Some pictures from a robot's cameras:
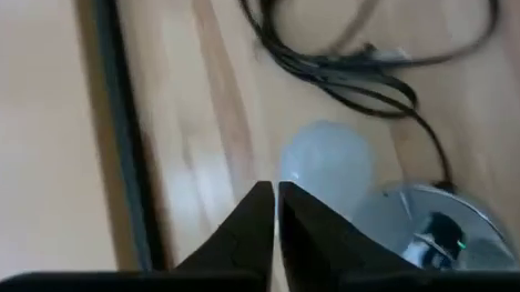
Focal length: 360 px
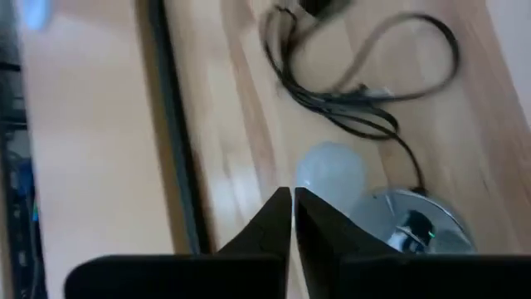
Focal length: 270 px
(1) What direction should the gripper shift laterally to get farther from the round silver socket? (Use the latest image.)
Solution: left
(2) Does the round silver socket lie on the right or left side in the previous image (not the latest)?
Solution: right
